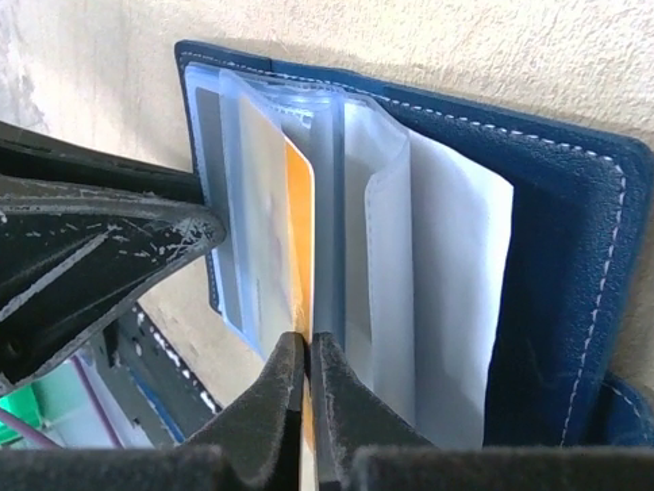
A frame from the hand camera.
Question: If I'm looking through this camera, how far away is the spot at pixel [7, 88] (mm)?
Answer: 424 millimetres

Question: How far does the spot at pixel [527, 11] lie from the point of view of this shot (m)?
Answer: 0.102 metres

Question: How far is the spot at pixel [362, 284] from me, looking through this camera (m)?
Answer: 0.139 metres

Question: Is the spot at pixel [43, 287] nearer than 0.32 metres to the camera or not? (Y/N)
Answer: Y

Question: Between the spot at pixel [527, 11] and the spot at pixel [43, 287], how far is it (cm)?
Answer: 14.1 centimetres

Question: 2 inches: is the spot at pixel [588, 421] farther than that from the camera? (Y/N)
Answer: Y

